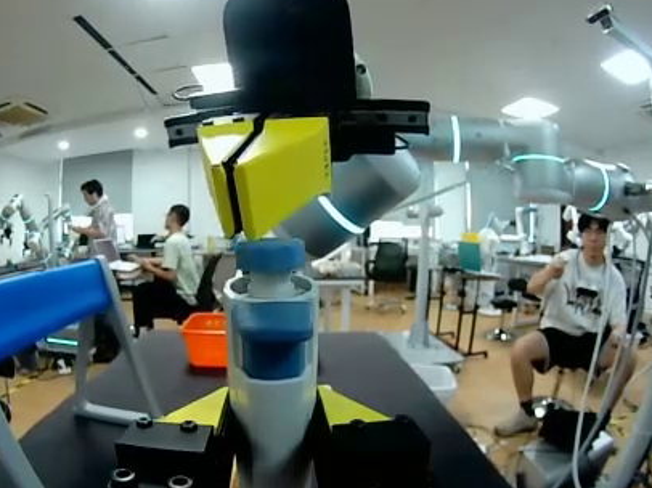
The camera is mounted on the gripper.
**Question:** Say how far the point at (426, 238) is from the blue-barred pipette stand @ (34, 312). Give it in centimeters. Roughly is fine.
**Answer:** about 266cm

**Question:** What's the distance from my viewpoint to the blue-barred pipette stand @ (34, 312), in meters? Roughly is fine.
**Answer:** about 0.24m

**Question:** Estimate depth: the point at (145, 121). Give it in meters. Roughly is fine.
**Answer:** about 3.83m

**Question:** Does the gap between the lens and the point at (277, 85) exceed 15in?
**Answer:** nope

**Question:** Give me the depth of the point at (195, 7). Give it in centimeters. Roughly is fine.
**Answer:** about 184cm

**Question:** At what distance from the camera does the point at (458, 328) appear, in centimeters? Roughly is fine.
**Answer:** about 265cm

